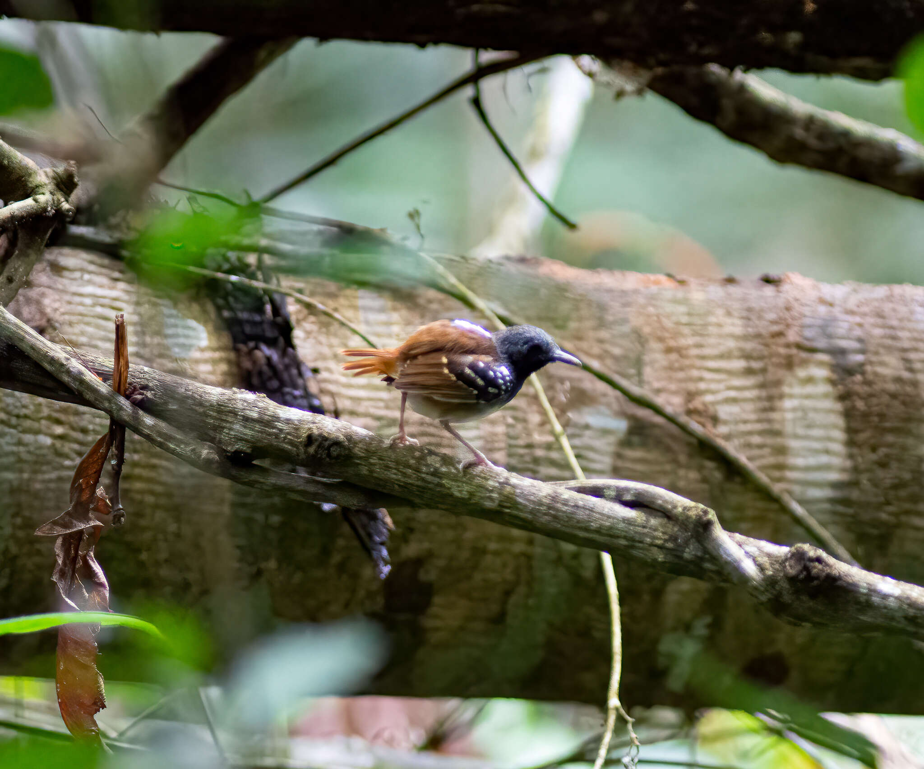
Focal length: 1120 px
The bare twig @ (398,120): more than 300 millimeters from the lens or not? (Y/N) Y
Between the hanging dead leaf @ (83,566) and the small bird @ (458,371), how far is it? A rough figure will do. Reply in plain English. The segment joining the small bird @ (458,371) and the hanging dead leaf @ (83,566) has a length of 180 millimeters.
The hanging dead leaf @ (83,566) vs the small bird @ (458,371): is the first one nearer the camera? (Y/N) Y
